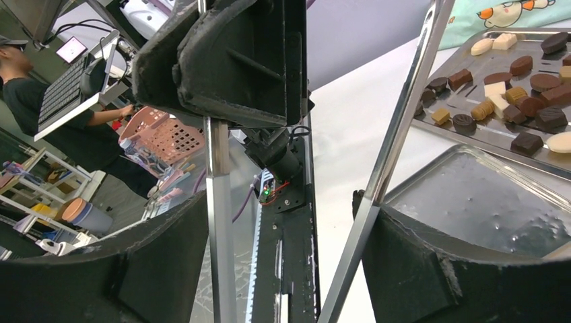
Turning the photo upside down by flipping it top to bottom, on which side would the tray at (496,132) appear, right or left? right
Would the horizontal pixel coordinate of the centre be larger than that of the tray at (496,132)? no
